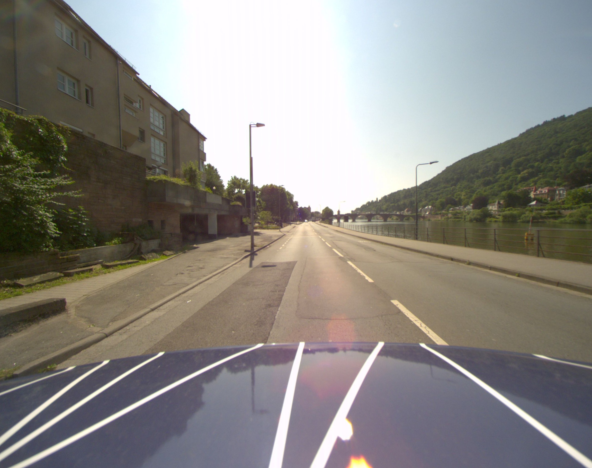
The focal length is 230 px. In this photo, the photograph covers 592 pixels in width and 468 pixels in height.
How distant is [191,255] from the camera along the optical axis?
12.9 m

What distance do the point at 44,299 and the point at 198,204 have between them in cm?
1195

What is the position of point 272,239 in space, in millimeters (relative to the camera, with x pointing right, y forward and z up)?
(-2440, 24341, -584)

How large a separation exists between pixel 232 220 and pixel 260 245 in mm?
13262

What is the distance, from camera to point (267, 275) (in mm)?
7876

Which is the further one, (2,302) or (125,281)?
(125,281)

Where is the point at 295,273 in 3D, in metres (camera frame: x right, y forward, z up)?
(-0.01, 8.11, -1.36)

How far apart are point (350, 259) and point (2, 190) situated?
11.2m

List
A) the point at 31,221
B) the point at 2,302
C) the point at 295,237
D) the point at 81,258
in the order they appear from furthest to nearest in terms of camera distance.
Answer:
the point at 295,237, the point at 81,258, the point at 31,221, the point at 2,302

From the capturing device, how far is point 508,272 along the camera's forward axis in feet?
26.0

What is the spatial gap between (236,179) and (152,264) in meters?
28.6

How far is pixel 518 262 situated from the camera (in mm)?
9636

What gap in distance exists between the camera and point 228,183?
122 ft

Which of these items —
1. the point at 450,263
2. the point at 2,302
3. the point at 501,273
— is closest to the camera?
the point at 2,302

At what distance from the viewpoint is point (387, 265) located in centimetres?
963

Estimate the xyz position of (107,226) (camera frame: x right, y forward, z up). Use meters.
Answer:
(-8.25, 10.49, 0.34)

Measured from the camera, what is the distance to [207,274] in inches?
320

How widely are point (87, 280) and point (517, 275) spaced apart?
1335 centimetres

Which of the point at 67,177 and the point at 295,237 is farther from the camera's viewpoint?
the point at 295,237

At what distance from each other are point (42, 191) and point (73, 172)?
10.1 feet

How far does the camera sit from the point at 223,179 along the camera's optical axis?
72.5 metres

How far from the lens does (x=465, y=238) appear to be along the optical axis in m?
12.5

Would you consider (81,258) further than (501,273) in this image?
Yes
